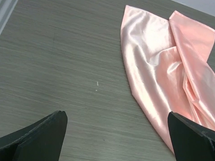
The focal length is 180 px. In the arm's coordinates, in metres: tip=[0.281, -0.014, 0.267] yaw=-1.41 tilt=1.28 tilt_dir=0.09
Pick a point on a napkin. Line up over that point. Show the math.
Napkin: pixel (179, 76)
Where the gripper would land: (87, 147)
Offset right in the picture ≈ 0.239 m
Offset up in the picture ≈ 0.198 m
Picture right, in the arm's axes = (cos(yaw), sin(yaw)) = (cos(-1.41), sin(-1.41)) = (0.160, -0.987)
Picture up, in the arm's axes = (-sin(yaw), cos(yaw)) = (0.987, 0.160)
Move = offset right × picture right + offset up × picture up = 0.239 × (0.160, -0.987) + 0.198 × (0.987, 0.160) = (0.234, -0.204) m
Target = tip + move = (0.281, -0.014) + (0.234, -0.204) = (0.515, -0.218) m
Distance to move = √(0.234² + (-0.204)²) = 0.310 m
Already lined up (within 0.02 m)? 0.310 ≥ 0.02, so no
